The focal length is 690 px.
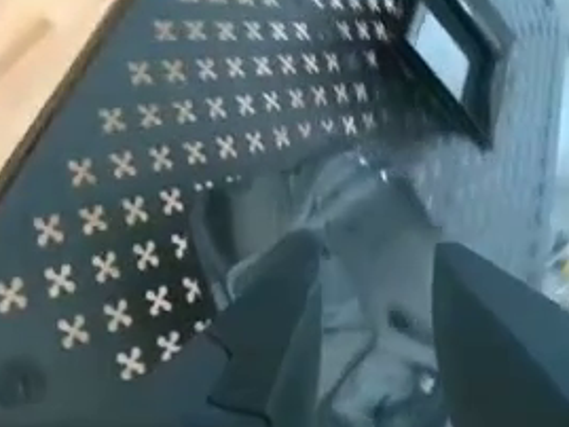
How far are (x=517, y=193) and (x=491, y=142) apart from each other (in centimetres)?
3.2

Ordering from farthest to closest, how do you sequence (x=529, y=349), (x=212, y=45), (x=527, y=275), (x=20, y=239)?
(x=527, y=275)
(x=212, y=45)
(x=20, y=239)
(x=529, y=349)

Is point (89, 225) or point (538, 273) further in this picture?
point (538, 273)

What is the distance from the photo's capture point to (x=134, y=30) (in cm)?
17.1

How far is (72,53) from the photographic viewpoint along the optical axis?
0.313m

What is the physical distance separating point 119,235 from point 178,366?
9.5 centimetres

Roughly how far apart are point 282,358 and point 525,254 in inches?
9.83

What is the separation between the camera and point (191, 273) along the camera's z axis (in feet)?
0.558

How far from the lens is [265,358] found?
0.225 feet

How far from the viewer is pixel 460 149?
26.6cm

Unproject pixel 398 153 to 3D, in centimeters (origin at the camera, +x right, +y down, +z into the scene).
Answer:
(4.0, -2.1, 23.8)

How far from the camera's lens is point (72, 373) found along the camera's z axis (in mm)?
146

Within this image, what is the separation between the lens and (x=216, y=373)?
0.216 feet

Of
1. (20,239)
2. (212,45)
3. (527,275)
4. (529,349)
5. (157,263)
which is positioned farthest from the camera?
(527,275)

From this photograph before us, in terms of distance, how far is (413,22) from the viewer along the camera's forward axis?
0.247m

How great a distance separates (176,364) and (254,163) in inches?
4.96

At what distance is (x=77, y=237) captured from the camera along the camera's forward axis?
0.152 metres

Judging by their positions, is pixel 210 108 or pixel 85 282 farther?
pixel 210 108

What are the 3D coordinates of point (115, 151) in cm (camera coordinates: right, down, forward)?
(-3.9, -1.5, 16.2)

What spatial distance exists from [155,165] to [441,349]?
0.092 m

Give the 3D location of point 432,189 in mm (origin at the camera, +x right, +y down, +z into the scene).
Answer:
(54, -9, 247)

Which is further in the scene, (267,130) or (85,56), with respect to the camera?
(267,130)

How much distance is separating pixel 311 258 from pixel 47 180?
0.248 feet
